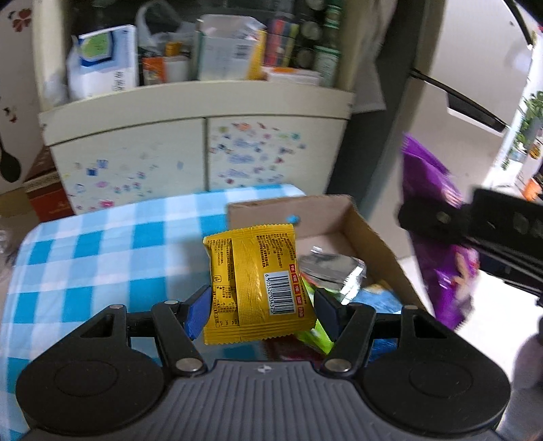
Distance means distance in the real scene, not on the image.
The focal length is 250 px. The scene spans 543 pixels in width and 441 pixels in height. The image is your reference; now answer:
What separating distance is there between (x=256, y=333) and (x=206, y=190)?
14.09 inches

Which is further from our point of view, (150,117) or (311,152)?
(311,152)

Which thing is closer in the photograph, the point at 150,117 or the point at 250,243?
the point at 250,243

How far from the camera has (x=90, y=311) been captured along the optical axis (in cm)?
25.8

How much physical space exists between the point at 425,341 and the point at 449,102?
49.7 cm

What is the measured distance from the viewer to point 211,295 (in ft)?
0.445

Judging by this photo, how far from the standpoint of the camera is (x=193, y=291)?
30.4 cm

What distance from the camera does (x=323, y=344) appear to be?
0.242 meters

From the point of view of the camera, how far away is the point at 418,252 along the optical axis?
0.117 m

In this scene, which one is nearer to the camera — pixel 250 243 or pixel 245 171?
pixel 250 243

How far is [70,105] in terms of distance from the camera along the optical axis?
0.809 ft

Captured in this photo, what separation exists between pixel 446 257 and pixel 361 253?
257 mm

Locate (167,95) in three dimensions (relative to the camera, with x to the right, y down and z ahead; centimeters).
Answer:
(-13.8, -19.5, 30.2)

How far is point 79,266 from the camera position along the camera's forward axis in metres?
0.302

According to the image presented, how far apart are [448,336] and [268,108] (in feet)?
1.278

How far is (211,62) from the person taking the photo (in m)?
0.291

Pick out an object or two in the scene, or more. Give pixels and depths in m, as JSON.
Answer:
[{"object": "open cardboard box", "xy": [370, 234], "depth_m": 0.331}, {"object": "yellow snack packet", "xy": [253, 282], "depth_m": 0.142}, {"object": "cream cabinet", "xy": [190, 149], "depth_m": 0.379}, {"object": "silver packet", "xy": [334, 271], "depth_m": 0.283}, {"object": "purple bag", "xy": [440, 273], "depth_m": 0.105}]

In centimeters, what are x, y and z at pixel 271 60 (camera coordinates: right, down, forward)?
(1.3, -30.7, 37.5)
